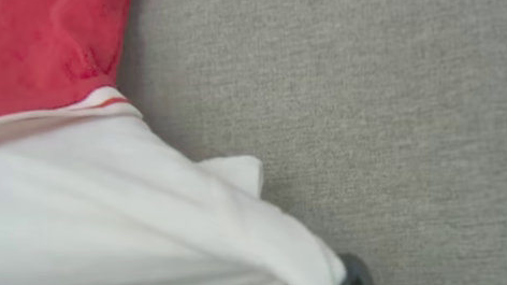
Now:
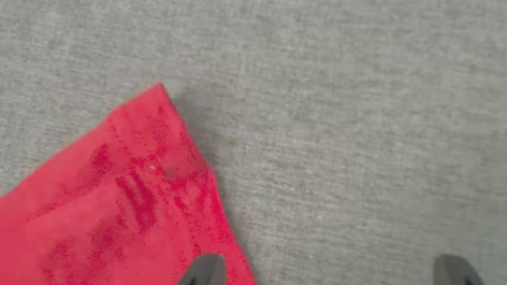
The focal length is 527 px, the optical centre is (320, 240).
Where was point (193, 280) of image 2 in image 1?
moved
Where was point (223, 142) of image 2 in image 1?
out of view
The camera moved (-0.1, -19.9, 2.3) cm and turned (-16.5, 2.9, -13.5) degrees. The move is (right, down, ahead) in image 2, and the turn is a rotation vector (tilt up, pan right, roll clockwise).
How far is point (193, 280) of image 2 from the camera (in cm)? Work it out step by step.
In image 1: it moved, so can't triangulate
Estimated depth ≈ 9.5 cm
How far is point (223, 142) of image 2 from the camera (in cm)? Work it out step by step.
In image 1: out of view, so can't triangulate
Estimated depth ≈ 15.5 cm
